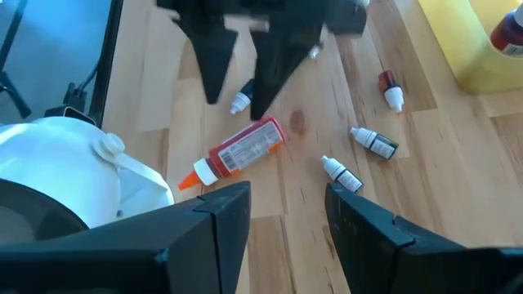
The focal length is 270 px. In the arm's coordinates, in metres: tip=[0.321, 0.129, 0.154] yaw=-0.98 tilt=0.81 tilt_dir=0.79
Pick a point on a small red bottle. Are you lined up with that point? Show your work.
Small red bottle: at (507, 33)
Where the gripper would land, going straight down: (312, 235)
Gap right in the image: about 0.181 m
Gap up in the image: about 0.155 m
Image right, in the arm's axes = (cos(yaw), sin(yaw)) = (cos(-0.98), sin(-0.98)) = (0.557, -0.830)
Image up, in the arm's axes = (-sin(yaw), cos(yaw)) = (0.830, 0.557)
Move = gap right * image right + gap up * image up = 0.181 * (0.557, -0.830) + 0.155 * (0.830, 0.557) = (0.229, -0.064) m
Target = tip + move = (0.321, 0.129) + (0.229, -0.064) = (0.550, 0.065) m
Length of the move = sqrt(0.229^2 + (-0.064)^2) = 0.238 m
Lined up (within 0.02 m)? 0.238 >= 0.02, so no
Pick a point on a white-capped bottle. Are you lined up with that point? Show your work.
White-capped bottle: at (340, 174)
Where the gripper would land, going straight down: (312, 235)
Gap right in the image: about 0.032 m
Gap up in the image: about 0.055 m
Image right, in the arm's axes = (cos(yaw), sin(yaw)) = (cos(-0.98), sin(-0.98)) = (0.557, -0.830)
Image up, in the arm's axes = (-sin(yaw), cos(yaw)) = (0.830, 0.557)
Move = gap right * image right + gap up * image up = 0.032 * (0.557, -0.830) + 0.055 * (0.830, 0.557) = (0.063, 0.004) m
Target = tip + move = (0.321, 0.129) + (0.063, 0.004) = (0.384, 0.133) m
Length of the move = sqrt(0.063^2 + 0.004^2) = 0.063 m
Lined up (within 0.02 m)? 0.063 >= 0.02, so no
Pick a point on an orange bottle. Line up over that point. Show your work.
Orange bottle: at (260, 138)
Where the gripper would land, going straight down: (312, 235)
Gap right in the image: about -0.044 m
Gap up in the image: about 0.094 m
Image right, in the arm's axes = (cos(yaw), sin(yaw)) = (cos(-0.98), sin(-0.98)) = (0.557, -0.830)
Image up, in the arm's axes = (-sin(yaw), cos(yaw)) = (0.830, 0.557)
Move = gap right * image right + gap up * image up = -0.044 * (0.557, -0.830) + 0.094 * (0.830, 0.557) = (0.054, 0.089) m
Target = tip + move = (0.321, 0.129) + (0.054, 0.089) = (0.375, 0.218) m
Length of the move = sqrt(0.054^2 + 0.089^2) = 0.104 m
Lined up already (within 0.02 m)? 0.104 >= 0.02, so no
